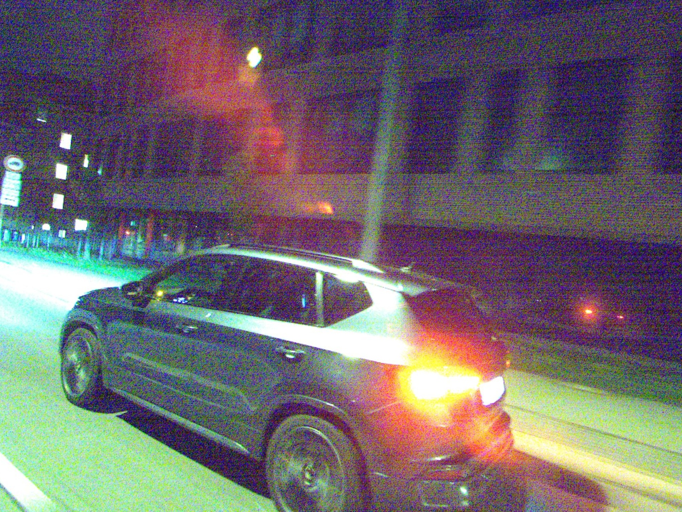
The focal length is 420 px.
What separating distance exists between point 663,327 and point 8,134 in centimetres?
4746

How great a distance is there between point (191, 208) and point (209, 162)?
2.32m

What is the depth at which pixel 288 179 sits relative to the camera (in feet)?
54.2

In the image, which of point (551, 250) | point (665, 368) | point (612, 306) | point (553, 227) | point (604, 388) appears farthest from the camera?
point (551, 250)

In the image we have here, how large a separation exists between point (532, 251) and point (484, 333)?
475 inches

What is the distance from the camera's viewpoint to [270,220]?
19650 mm

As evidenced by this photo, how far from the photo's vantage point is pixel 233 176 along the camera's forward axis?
14012 millimetres

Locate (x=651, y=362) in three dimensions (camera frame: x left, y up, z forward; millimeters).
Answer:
(-7731, -2546, 10265)

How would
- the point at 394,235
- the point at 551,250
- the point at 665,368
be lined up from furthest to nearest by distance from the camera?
the point at 394,235 > the point at 551,250 > the point at 665,368

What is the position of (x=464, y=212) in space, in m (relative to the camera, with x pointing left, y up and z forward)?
(-3.63, 1.23, 12.32)

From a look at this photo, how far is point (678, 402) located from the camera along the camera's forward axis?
21.5 feet

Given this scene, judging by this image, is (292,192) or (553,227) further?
(292,192)

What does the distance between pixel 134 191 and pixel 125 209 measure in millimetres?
6197

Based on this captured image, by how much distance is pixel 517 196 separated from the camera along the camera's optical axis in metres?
11.5

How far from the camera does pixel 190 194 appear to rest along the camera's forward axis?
20571 mm

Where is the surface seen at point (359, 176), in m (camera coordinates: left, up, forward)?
(-0.65, 2.65, 14.57)

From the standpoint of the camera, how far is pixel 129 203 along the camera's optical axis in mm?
24844

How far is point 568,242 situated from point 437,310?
11875 mm

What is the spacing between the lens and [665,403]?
6526 millimetres

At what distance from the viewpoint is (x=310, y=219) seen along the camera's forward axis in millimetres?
18076

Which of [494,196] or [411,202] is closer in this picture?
[494,196]

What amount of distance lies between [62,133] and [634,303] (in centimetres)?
4675

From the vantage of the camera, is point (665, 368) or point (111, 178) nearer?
point (665, 368)
